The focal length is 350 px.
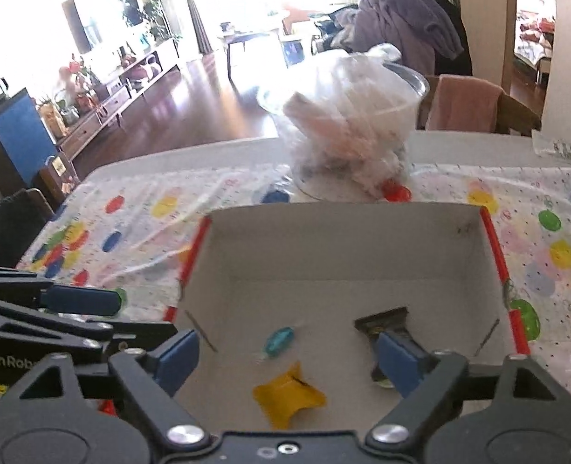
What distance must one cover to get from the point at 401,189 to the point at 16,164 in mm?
2438

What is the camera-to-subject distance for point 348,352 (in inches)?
12.91

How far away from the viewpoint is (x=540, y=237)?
377 mm

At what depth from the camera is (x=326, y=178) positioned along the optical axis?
0.521 m

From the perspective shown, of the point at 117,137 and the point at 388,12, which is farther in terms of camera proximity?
the point at 117,137

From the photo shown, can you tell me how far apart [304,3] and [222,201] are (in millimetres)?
4459

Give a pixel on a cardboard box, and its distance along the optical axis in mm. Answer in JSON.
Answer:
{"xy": [344, 235], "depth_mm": 350}

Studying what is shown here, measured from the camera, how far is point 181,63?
4.182m

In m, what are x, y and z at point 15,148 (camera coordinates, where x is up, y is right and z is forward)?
(0.601, -1.839, 1.798)

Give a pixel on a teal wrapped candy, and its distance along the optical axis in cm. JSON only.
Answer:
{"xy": [278, 341], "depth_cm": 33.9}

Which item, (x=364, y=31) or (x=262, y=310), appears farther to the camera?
(x=364, y=31)

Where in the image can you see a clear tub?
(353, 123)

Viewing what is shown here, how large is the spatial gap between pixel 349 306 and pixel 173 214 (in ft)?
1.088

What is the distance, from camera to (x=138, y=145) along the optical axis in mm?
2740

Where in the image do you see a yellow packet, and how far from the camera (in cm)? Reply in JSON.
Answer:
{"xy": [289, 396], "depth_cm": 28.4}

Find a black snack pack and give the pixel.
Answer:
[383, 323]

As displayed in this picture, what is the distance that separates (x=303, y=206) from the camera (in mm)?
337

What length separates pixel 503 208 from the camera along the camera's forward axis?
0.426m

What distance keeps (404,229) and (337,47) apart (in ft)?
5.519

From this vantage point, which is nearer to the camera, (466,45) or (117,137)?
(466,45)

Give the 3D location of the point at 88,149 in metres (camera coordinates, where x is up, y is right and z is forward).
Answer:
(0.782, -1.803, 2.774)

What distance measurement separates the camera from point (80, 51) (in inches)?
108.24
